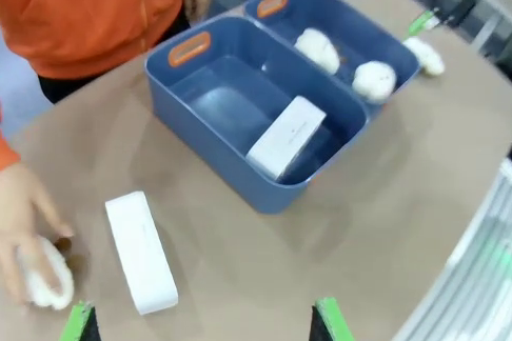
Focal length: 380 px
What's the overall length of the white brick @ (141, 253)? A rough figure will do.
136 millimeters
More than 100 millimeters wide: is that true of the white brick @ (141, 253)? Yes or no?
No
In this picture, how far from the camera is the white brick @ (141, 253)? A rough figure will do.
409 millimeters
